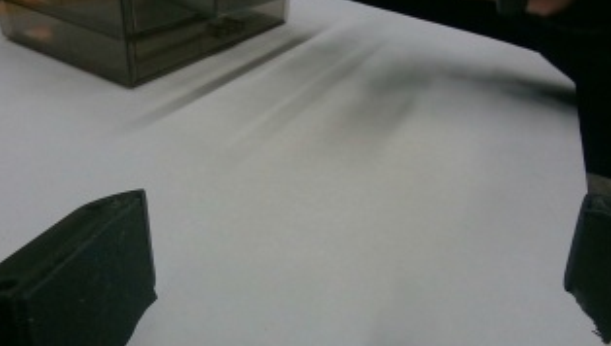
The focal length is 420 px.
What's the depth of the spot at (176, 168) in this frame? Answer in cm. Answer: Estimated at 24.6 cm.
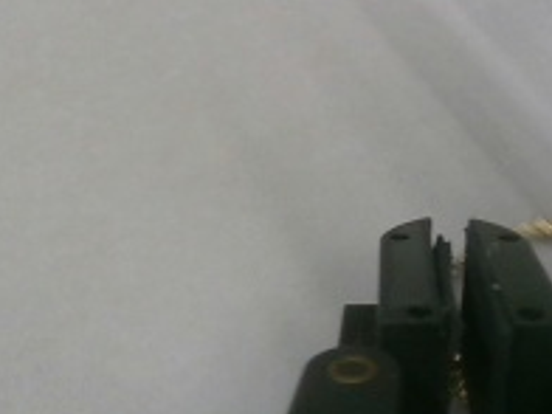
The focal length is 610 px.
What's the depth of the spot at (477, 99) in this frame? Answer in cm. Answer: Estimated at 13.1 cm.
